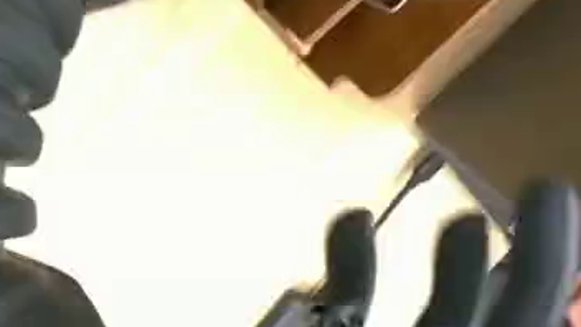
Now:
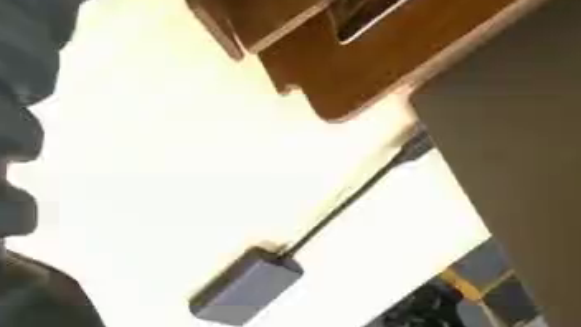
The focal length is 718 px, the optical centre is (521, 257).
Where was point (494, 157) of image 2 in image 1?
[507, 147]
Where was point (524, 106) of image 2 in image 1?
[524, 100]
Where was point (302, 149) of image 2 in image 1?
[324, 183]
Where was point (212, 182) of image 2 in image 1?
[246, 226]
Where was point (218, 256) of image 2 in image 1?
[257, 303]
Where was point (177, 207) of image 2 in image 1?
[217, 254]
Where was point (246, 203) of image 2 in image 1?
[279, 244]
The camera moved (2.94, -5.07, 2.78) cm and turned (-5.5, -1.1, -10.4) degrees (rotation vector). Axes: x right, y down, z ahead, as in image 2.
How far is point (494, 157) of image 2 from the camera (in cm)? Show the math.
Same point in image 1: (507, 147)
Lens distortion: small
With the camera's turn undone = (507, 147) rotated by (5.5, 1.1, 10.4) degrees = (547, 76)
Disparity in y = 76 - 157 = -81 px
Pixels from centre = 76 - 257 = -181 px
Depth = (focal length * move down - pixels from centre * move ahead) / disparity = (718 * (-5.07) - (-181) * 2.78) / (-81) = (-3640.26 - (-503.18)) / (-81) = -3137.08 / (-81) = 38.7 cm
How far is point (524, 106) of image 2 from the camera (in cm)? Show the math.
Same point in image 1: (524, 100)
Lens distortion: small
With the camera's turn undone = (524, 100) rotated by (5.5, 1.1, 10.4) degrees = (573, 31)
Disparity in y = 31 - 106 = -75 px
Pixels from centre = 31 - 257 = -226 px
Depth = (focal length * move down - pixels from centre * move ahead) / disparity = (718 * (-5.07) - (-226) * 2.78) / (-75) = (-3640.26 - (-628.28)) / (-75) = -3011.98 / (-75) = 40.2 cm
